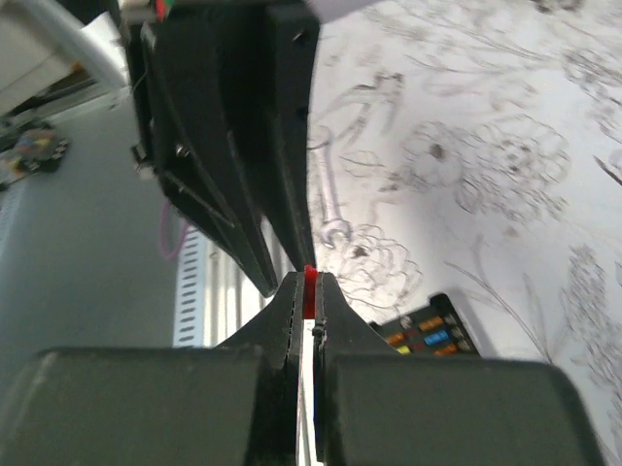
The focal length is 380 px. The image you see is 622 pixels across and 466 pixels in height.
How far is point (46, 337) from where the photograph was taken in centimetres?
50.6

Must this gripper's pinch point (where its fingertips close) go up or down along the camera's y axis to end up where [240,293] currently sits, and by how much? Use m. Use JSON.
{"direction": "down", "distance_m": 0.050}

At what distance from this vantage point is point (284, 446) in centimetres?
7.2

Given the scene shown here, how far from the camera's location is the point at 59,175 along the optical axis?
0.665 metres

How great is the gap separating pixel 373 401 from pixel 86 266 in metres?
0.610

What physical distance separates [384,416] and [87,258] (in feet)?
2.022

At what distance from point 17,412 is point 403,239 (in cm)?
40.2

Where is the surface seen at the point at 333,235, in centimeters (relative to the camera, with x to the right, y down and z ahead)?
(2.3, 0.0, 44.2)

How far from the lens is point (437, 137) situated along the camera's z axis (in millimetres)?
460

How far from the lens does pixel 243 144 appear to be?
0.197 meters

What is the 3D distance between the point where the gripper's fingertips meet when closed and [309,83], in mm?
89

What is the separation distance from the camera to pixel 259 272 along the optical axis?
184 mm

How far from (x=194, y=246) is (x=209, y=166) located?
14.00 inches

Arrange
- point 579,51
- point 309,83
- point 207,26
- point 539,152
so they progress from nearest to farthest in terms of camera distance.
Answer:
point 207,26 < point 309,83 < point 539,152 < point 579,51

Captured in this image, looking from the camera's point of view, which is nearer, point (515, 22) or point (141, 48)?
point (141, 48)

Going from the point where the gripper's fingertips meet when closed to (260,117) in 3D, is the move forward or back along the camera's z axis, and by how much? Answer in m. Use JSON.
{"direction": "forward", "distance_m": 0.033}

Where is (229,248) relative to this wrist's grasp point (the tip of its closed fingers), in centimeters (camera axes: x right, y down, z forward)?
(-3.7, -1.1, 4.7)

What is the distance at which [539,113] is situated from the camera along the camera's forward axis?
43.2cm

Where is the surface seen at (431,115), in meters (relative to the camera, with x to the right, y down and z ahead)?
(0.147, -0.151, 0.479)

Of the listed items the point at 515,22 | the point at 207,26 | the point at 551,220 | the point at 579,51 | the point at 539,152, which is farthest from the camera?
the point at 515,22

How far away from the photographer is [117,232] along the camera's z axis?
0.553 meters

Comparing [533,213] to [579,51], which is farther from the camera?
[579,51]

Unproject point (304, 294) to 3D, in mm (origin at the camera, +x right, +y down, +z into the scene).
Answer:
(-3, 18, 116)

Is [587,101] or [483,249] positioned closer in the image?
[483,249]

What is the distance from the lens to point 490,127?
1.454 ft

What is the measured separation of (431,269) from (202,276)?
27.1 cm
